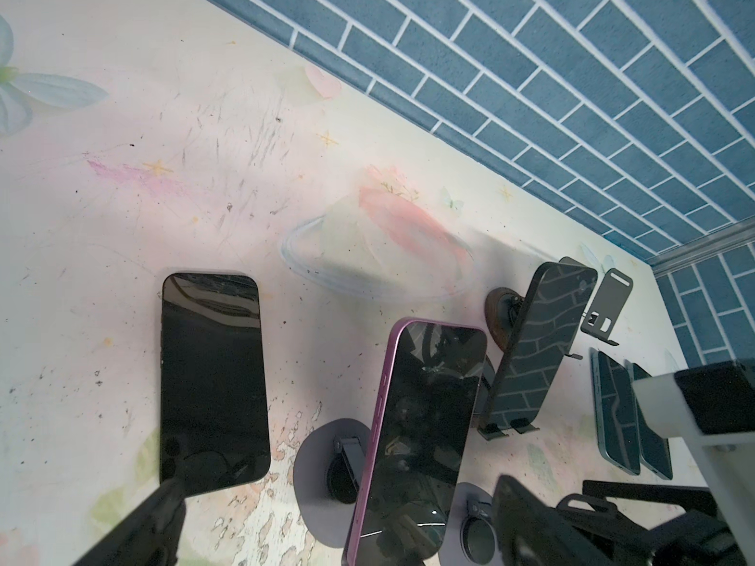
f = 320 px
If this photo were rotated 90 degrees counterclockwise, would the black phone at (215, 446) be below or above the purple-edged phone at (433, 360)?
below

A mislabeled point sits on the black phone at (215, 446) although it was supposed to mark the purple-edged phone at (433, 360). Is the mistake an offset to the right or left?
left

